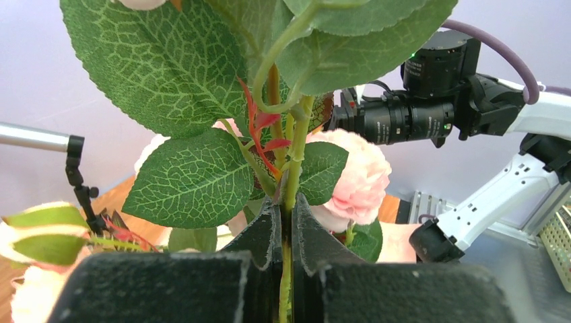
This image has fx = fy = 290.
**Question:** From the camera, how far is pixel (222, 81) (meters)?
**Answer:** approx. 0.100 meters

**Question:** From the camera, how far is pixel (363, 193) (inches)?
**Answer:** approx. 7.0 inches

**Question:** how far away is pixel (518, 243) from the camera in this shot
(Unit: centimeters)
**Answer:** approx. 73.8 centimeters

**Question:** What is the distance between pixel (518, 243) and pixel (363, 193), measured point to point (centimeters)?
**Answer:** approx. 80.0 centimeters

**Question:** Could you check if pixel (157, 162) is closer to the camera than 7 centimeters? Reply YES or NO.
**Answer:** NO

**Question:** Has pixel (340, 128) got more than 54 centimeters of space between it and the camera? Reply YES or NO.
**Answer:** NO

